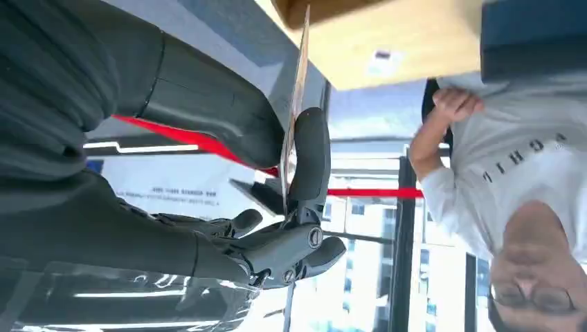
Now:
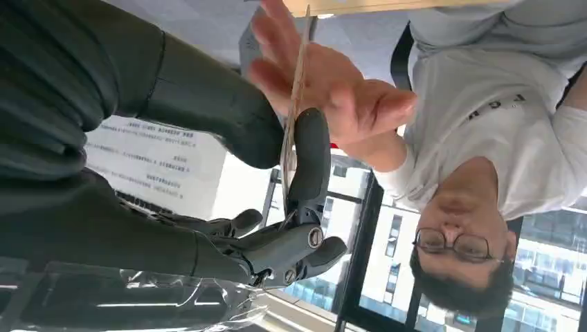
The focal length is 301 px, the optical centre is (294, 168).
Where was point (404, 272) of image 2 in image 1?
[444, 313]
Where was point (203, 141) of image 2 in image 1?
[223, 195]
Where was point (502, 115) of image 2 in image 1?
[548, 159]
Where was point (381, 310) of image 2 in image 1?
out of view
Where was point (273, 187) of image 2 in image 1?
hidden
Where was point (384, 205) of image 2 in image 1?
[412, 242]
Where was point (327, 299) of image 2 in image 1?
out of view
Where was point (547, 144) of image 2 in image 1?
out of view
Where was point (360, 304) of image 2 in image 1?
out of view
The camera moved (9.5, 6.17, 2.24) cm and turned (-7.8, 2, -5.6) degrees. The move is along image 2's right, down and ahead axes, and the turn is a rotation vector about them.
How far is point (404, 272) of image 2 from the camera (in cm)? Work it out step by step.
In image 1: (444, 313)
Lens distortion: small
With the camera's turn undone = (444, 313) rotated by (7.8, -2, 5.6) degrees = (411, 276)
Shift in x = 411 - 404 = 7 px, too small to triangulate
Depth by eye ≈ 321.1 cm
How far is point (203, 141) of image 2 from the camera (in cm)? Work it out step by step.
In image 1: (223, 195)
Lens distortion: small
With the camera's turn undone = (223, 195) rotated by (7.8, -2, 5.6) degrees = (212, 146)
Shift in x = 212 - 203 = 9 px, too small to triangulate
Depth by eye ≈ 332.7 cm
